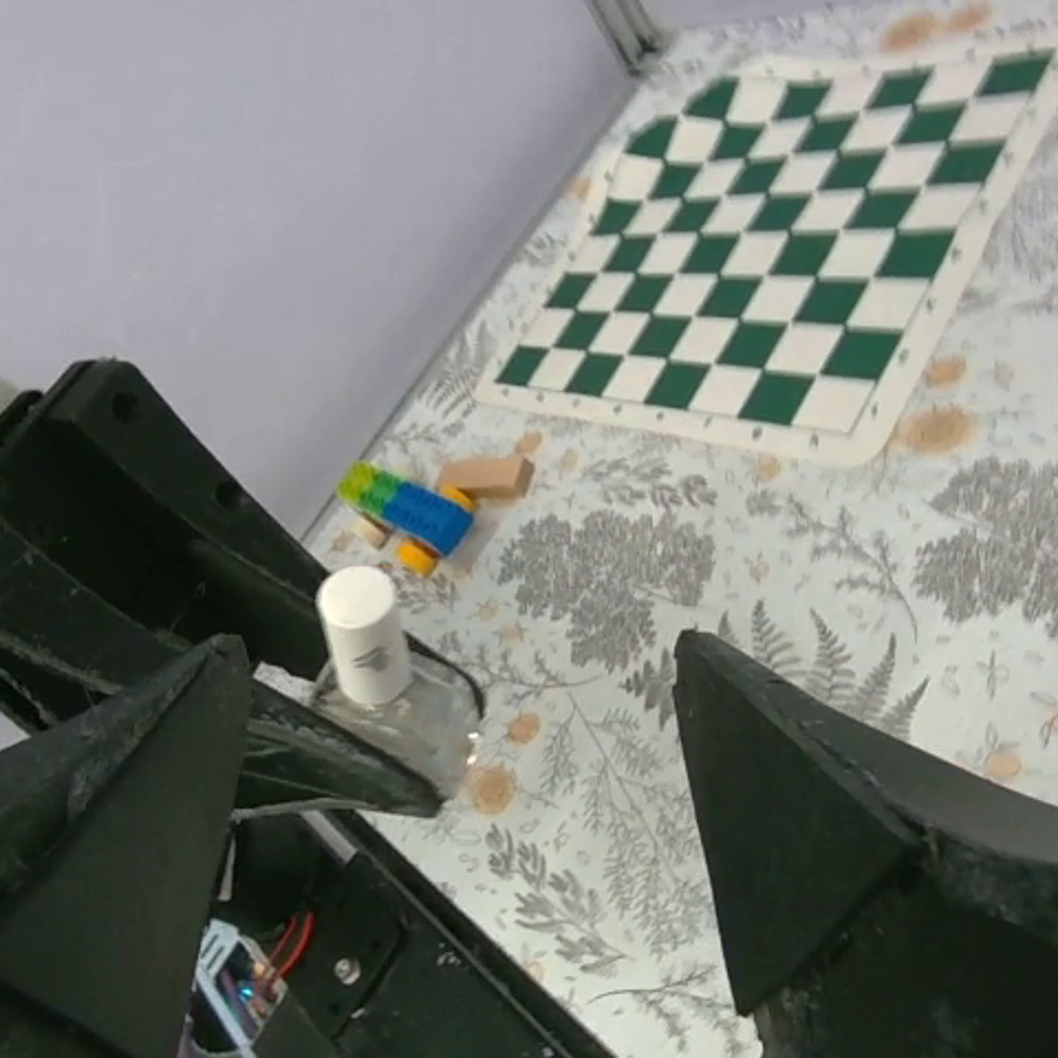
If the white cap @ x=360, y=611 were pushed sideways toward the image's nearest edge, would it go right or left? left
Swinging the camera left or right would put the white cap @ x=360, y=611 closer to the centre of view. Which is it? left
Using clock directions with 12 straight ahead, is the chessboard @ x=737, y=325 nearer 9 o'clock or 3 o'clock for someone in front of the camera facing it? 9 o'clock
